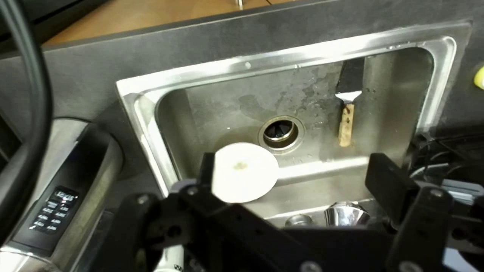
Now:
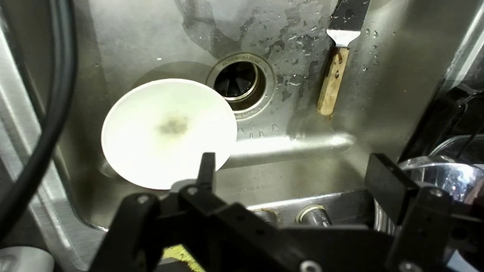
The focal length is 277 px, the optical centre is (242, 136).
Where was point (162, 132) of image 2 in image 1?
[234, 169]
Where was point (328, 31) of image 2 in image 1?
[336, 94]
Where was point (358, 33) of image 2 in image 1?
[360, 92]
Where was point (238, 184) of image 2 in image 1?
[285, 198]
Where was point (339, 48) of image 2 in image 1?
[346, 104]
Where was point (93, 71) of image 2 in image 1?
[194, 140]
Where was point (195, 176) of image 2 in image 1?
[256, 194]
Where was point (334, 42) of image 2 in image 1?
[342, 100]
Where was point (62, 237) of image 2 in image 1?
hidden
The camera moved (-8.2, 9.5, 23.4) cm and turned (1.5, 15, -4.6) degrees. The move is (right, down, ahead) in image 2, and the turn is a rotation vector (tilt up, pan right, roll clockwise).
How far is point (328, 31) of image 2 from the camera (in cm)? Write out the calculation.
In image 1: (336, 94)
Lens distortion: small
With the camera's turn undone = (336, 94) rotated by (-1.5, -15, 4.6) degrees = (263, 108)
Parallax in y = 108 − 31 = 77 px
Pixels from centre = 108 − 136 = -28 px
Depth = (focal length × move down − pixels from centre × move ahead) ÷ parallax = (277 × 9.5 − (-28) × 23.4) ÷ 77 = (2631.5 − (-655.2)) ÷ 77 = 3286.7 ÷ 77 = 42.7 cm
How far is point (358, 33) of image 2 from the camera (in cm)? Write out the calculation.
In image 1: (360, 92)
Lens distortion: small
With the camera's turn undone = (360, 92) rotated by (-1.5, -15, 4.6) degrees = (284, 108)
Parallax in y = 108 − 33 = 75 px
Pixels from centre = 108 − 136 = -28 px
Depth = (focal length × move down − pixels from centre × move ahead) ÷ parallax = (277 × 9.5 − (-28) × 23.4) ÷ 75 = (2631.5 − (-655.2)) ÷ 75 = 3286.7 ÷ 75 = 43.8 cm
